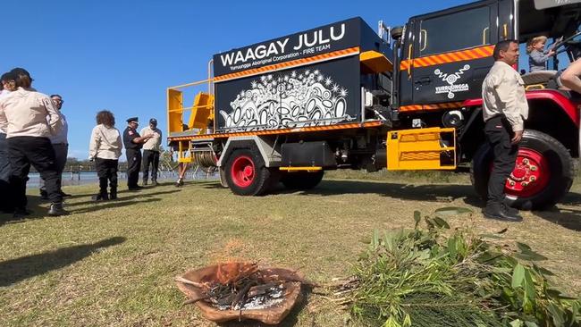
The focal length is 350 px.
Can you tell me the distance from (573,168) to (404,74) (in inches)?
104

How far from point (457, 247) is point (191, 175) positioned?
50.0 feet

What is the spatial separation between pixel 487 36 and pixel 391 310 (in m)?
4.91

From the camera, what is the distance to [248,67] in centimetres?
739

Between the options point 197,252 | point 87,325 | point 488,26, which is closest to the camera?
point 87,325

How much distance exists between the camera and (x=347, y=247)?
3168 millimetres

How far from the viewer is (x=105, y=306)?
2.05m

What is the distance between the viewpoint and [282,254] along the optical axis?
2.96 meters

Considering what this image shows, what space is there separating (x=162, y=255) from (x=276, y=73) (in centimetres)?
489

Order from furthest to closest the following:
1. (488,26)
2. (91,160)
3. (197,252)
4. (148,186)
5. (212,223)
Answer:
(148,186)
(91,160)
(488,26)
(212,223)
(197,252)

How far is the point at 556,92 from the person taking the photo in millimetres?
4578

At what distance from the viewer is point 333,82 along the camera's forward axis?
6297mm

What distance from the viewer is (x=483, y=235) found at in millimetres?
1938

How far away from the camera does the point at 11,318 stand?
192 centimetres

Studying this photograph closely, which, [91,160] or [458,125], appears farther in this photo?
[91,160]

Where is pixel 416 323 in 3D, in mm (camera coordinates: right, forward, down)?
(579, 1623, 735)

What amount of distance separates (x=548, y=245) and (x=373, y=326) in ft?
7.91

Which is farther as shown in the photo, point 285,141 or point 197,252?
point 285,141

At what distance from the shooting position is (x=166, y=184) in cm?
1065

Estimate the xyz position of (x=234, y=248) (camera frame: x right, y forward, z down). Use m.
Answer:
(-0.49, 3.13, 0.75)

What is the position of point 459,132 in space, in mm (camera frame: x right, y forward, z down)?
(2554, 5344, -465)

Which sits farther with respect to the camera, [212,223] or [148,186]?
[148,186]

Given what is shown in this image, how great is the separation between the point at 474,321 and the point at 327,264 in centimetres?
121
